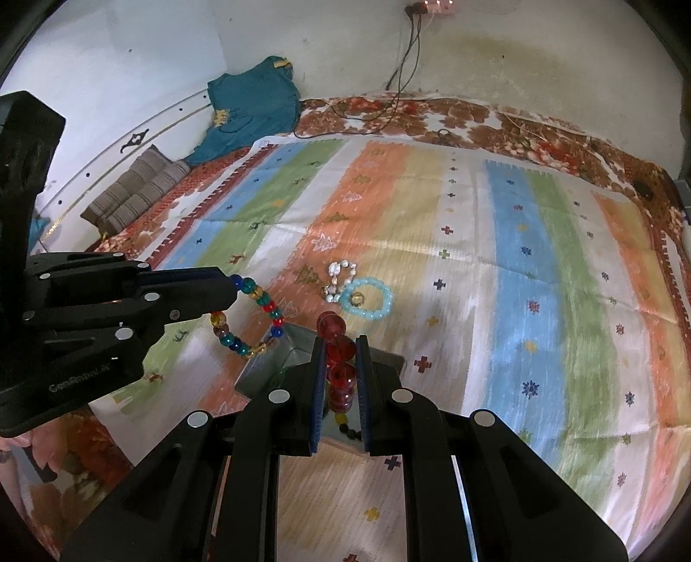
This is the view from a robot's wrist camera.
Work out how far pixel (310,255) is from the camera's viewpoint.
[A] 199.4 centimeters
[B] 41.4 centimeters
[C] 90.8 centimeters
[B]
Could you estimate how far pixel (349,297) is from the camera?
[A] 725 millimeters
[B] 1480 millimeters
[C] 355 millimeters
[C]
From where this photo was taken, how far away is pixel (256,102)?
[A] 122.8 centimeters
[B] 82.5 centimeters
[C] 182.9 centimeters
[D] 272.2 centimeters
[B]
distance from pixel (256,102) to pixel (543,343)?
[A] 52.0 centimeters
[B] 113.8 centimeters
[B]
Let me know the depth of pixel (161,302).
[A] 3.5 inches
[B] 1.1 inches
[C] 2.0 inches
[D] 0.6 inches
[A]
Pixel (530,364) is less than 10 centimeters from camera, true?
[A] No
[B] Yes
[A]
